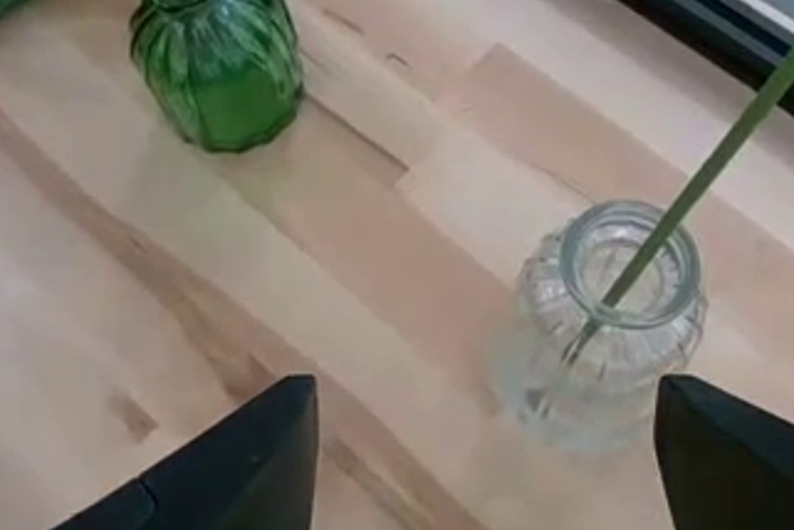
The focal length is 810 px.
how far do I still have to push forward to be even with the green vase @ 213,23 ~22.2 centimetres
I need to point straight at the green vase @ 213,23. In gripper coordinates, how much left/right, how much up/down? 9.3 centimetres left; 3.9 centimetres up
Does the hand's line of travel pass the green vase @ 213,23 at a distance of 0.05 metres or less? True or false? false
